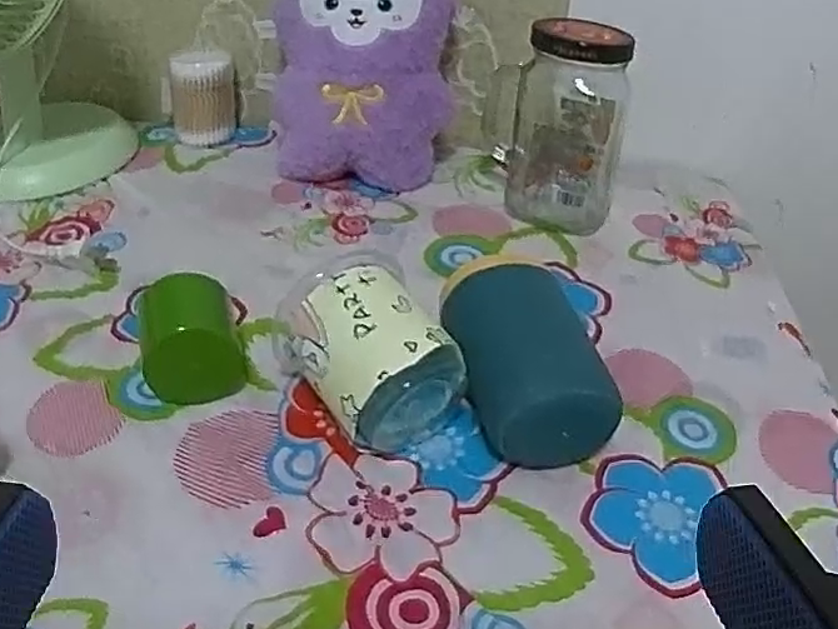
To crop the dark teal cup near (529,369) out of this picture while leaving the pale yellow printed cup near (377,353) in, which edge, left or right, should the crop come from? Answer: right
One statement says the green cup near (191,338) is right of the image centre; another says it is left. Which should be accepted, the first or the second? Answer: the second
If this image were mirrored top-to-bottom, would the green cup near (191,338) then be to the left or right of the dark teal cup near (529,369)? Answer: left
